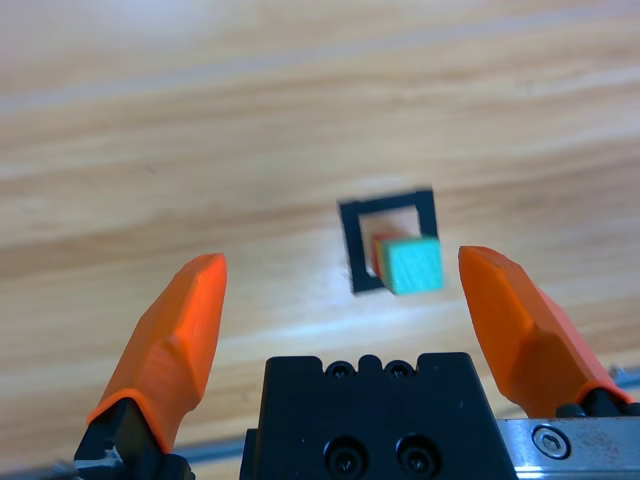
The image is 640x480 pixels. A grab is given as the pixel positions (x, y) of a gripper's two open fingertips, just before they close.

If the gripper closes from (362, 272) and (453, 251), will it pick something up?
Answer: Yes

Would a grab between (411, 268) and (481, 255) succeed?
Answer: No

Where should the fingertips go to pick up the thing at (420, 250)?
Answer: [[371, 266], [443, 256]]

